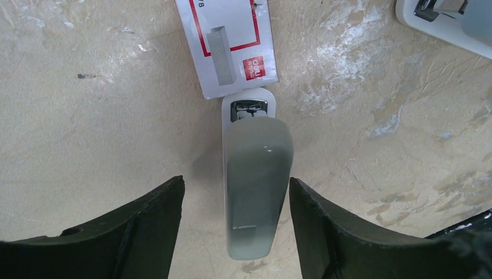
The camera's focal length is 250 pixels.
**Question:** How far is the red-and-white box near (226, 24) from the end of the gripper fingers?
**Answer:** 3.4 in.

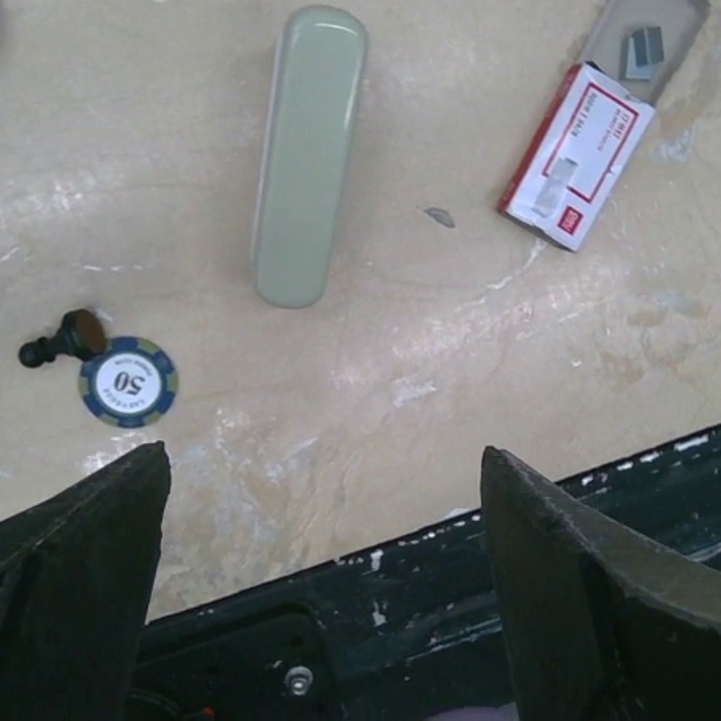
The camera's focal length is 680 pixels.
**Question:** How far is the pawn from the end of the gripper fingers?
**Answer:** 6.0 in.

